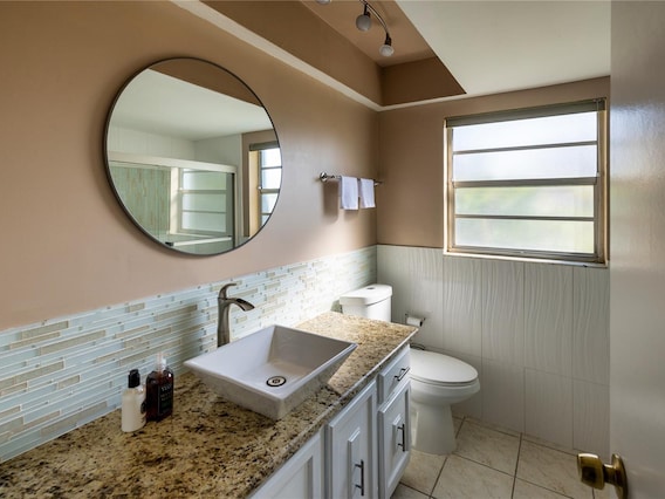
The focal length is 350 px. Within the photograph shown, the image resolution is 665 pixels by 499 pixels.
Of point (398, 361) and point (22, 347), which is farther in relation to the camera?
point (398, 361)

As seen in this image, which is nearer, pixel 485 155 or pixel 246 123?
pixel 246 123

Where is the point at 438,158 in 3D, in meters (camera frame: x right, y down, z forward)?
(0.77, -0.66, 2.48)

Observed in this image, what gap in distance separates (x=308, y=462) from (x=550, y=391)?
1806mm

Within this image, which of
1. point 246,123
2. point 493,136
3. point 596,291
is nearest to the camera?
point 246,123

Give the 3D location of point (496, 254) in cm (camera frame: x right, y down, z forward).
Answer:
(116, 4, 238)

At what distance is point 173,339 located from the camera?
1.36m

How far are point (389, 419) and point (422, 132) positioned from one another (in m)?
1.94

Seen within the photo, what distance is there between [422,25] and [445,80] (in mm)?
949

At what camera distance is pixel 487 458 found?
79.4 inches

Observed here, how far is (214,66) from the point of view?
1462mm

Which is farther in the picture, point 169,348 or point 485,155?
point 485,155

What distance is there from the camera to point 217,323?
1510 millimetres

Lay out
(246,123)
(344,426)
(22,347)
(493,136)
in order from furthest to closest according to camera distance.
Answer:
1. (493,136)
2. (246,123)
3. (344,426)
4. (22,347)

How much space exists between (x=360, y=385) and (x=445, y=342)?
1415 mm

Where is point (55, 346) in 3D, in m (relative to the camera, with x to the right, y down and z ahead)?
(-0.81, 0.28, 1.06)

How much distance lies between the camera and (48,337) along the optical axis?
105 cm

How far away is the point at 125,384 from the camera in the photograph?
1222 millimetres

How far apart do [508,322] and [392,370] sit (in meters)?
1.11

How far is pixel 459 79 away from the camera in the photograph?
2.03 m

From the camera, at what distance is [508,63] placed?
180cm

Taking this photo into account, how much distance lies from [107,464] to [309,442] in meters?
0.54

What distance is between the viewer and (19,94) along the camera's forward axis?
987mm
